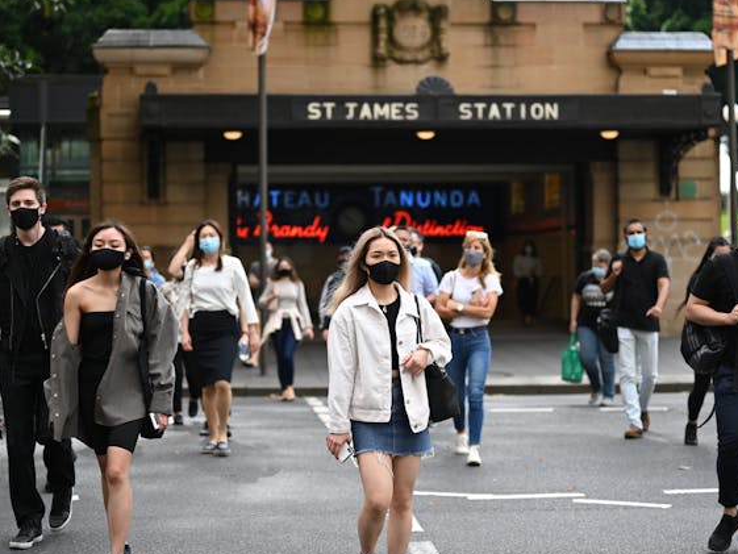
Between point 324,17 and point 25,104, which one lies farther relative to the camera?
point 25,104

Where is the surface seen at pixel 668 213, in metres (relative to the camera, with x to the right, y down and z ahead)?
(5.00, -1.05, 23.24)

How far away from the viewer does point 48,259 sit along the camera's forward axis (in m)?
7.40

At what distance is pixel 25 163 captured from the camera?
112 ft

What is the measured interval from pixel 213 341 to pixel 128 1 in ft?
95.0

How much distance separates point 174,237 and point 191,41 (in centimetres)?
314

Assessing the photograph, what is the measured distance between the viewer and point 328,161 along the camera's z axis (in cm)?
2328

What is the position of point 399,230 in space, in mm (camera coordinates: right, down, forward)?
(255, -389, 11726)

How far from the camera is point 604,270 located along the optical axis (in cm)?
1456

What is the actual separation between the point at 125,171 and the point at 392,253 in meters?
16.8

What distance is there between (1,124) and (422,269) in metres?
23.8

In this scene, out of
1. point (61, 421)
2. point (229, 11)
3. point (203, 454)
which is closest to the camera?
point (61, 421)

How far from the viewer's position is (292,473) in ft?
32.4

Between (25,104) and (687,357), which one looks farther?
(25,104)

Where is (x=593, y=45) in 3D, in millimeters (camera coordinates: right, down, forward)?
(3736, -3846, 23142)

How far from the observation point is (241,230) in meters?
27.6

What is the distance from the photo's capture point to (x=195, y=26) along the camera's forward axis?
2235 cm

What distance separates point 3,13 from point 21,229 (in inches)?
1278

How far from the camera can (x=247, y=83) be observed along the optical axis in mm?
22456

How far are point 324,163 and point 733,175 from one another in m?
7.14

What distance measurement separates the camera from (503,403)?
15347 mm

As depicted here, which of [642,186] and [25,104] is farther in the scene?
[25,104]

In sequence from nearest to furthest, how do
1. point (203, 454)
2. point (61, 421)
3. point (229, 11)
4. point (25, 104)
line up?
point (61, 421)
point (203, 454)
point (229, 11)
point (25, 104)
